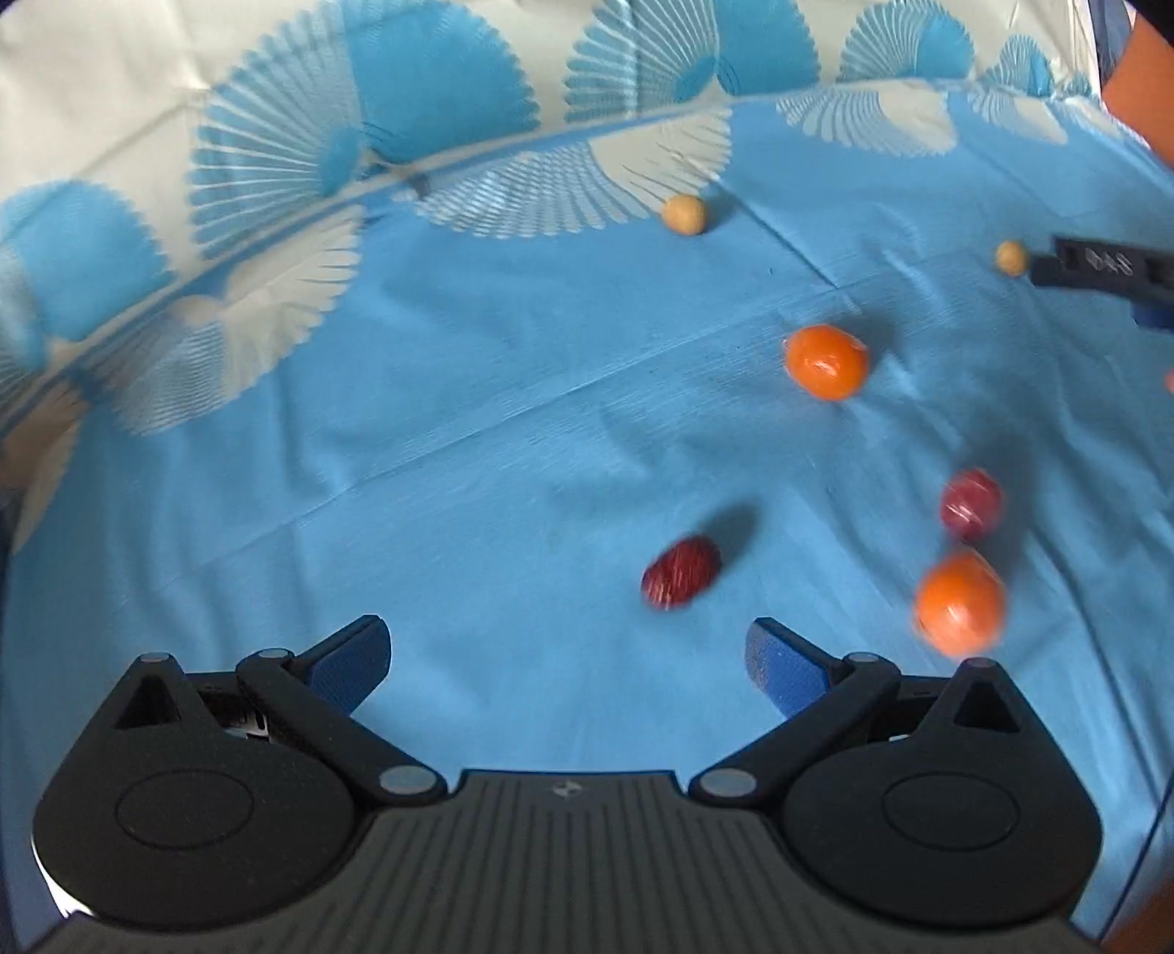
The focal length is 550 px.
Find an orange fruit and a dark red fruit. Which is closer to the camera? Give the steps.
Orange fruit: at (825, 359), depth ~ 22.4 cm
Dark red fruit: at (687, 568), depth ~ 19.7 cm
Comparison: 19.7 < 22.4
Closer to the camera: dark red fruit
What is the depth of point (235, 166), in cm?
28.2
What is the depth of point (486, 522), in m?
0.232
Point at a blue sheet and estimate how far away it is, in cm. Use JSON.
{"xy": [495, 425], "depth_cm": 25.5}
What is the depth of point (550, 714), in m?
0.190
